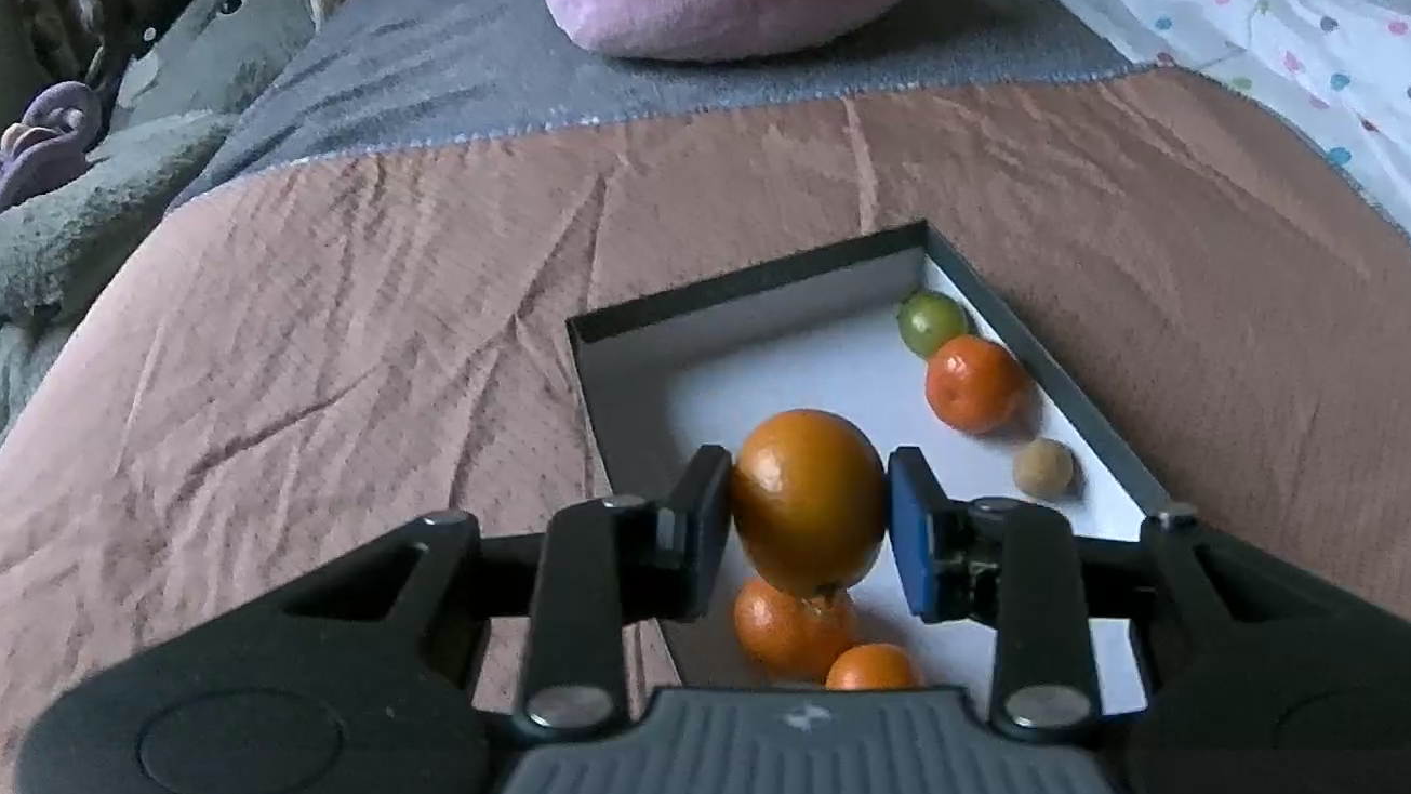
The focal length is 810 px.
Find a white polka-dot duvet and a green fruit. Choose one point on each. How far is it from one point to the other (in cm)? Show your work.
White polka-dot duvet: pixel (1354, 32), depth ~ 55.4 cm
Green fruit: pixel (932, 321), depth ~ 36.5 cm
Gap across the image ~ 46.9 cm
Depth gap = 55.4 - 36.5 = 18.9 cm
Distance = sqrt(gap across the image**2 + depth gap**2) = sqrt(46.9**2 + 18.9**2) = 50.6 cm
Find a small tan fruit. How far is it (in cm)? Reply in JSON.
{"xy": [1042, 467], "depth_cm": 30.8}
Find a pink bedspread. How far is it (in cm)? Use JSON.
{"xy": [381, 303], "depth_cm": 39.7}
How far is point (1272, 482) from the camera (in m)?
0.32
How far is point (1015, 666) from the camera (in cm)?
6.7
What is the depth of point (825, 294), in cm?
38.6
